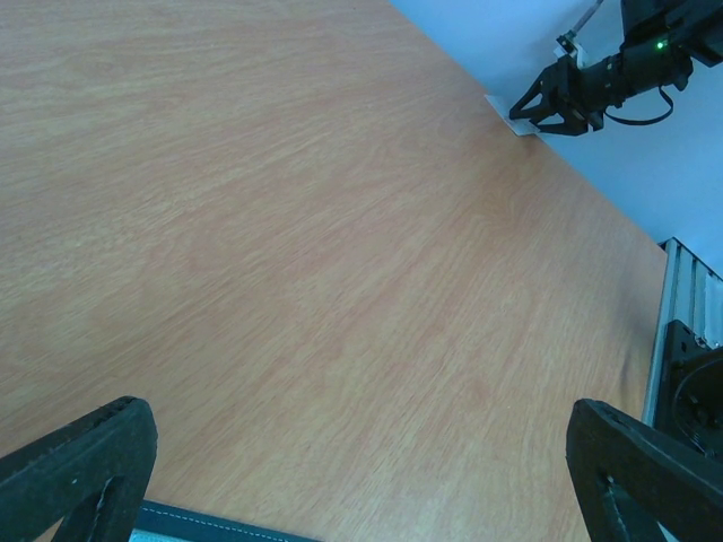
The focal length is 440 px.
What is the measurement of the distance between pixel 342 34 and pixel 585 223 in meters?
0.392

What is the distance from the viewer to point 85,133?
0.981ft

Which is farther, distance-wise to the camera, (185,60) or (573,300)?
(573,300)

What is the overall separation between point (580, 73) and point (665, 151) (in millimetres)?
182

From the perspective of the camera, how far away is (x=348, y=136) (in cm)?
43.6

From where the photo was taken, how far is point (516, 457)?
0.309 meters

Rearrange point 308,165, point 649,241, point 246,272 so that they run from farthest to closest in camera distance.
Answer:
point 649,241, point 308,165, point 246,272

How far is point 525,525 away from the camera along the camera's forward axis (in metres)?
0.282

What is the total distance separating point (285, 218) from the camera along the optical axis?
338 mm

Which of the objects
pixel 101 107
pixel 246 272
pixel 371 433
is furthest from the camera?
pixel 101 107

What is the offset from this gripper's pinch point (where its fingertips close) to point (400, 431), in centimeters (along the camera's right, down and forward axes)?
(2.6, 7.0, 18.5)

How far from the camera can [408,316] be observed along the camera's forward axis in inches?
13.30

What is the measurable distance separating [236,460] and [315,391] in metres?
0.061

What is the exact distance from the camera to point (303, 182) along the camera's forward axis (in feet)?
1.211

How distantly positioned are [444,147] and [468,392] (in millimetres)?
296

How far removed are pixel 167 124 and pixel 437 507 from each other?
328 mm

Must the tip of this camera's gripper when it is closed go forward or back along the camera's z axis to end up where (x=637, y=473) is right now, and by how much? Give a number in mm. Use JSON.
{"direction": "back", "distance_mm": 25}

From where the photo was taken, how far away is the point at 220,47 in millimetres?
424

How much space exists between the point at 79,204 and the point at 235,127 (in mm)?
146

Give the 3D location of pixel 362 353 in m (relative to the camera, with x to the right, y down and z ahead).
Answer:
(0.003, 0.059, 0.300)

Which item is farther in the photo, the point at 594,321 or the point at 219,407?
the point at 594,321

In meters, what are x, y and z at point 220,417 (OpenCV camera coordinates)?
(-0.074, 0.080, 0.237)

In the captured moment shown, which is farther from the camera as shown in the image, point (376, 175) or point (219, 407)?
point (376, 175)

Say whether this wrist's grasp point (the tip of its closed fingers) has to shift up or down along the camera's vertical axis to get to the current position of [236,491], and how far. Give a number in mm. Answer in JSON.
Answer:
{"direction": "down", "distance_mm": 79}

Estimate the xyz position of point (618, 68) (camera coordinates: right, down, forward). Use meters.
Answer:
(0.301, -0.231, 0.506)

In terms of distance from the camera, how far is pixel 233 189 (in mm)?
331

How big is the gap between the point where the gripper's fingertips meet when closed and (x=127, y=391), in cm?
17.7
